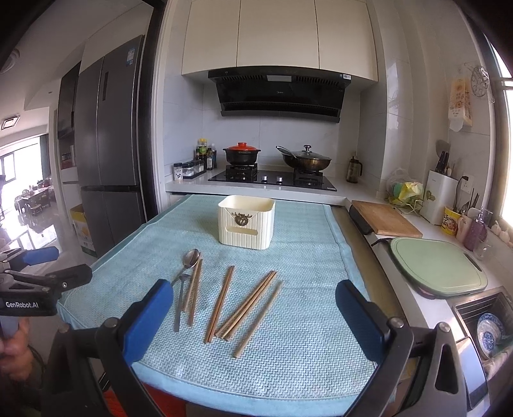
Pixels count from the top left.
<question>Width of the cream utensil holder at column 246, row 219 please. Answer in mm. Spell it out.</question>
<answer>one hundred sixty-one millimetres</answer>
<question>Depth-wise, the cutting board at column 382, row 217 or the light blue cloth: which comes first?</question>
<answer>the light blue cloth</answer>
